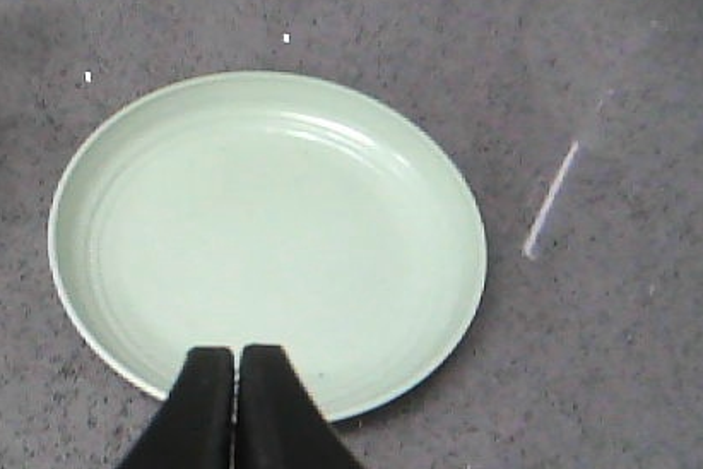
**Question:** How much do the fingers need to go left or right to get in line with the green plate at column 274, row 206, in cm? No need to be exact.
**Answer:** right 2

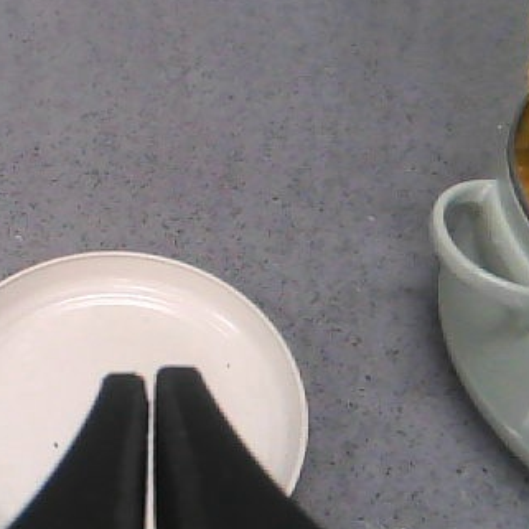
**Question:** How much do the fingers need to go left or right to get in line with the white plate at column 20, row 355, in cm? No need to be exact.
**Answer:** left 6

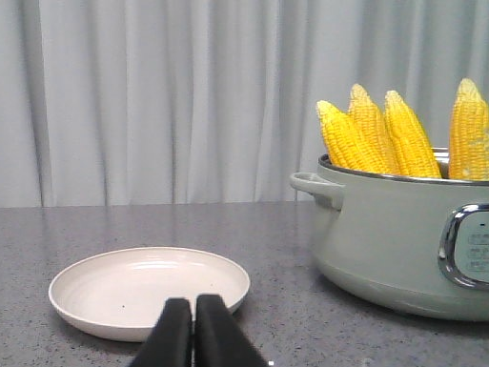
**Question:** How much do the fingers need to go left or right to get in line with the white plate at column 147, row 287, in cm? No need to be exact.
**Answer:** left 4

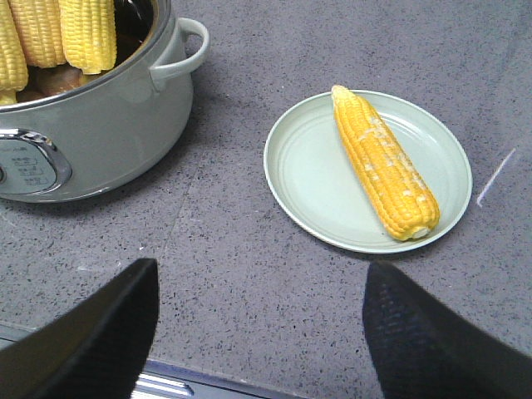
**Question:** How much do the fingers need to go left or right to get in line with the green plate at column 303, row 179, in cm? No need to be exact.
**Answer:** right 4

